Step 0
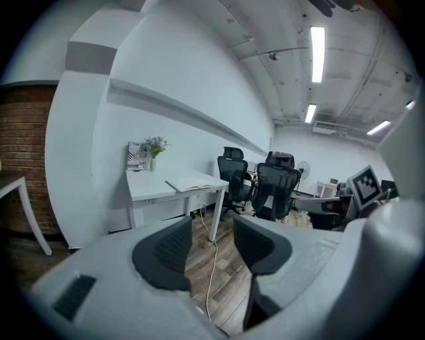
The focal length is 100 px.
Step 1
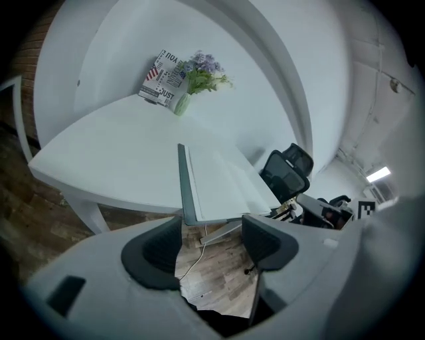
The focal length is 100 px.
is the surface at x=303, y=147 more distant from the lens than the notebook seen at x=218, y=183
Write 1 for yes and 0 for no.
1

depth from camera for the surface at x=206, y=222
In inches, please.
Approximately 5.5 inches.

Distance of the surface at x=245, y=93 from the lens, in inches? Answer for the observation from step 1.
Approximately 22.7 inches.

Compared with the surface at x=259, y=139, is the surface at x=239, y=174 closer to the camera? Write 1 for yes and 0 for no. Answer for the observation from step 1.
1

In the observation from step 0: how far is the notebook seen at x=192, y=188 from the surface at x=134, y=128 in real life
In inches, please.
Approximately 30.5 inches.

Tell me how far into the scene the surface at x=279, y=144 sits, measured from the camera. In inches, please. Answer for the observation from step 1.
Approximately 42.2 inches.

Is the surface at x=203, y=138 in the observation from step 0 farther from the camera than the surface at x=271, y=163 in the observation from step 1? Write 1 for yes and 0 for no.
1

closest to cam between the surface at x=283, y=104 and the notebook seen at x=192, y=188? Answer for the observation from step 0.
The notebook seen at x=192, y=188.

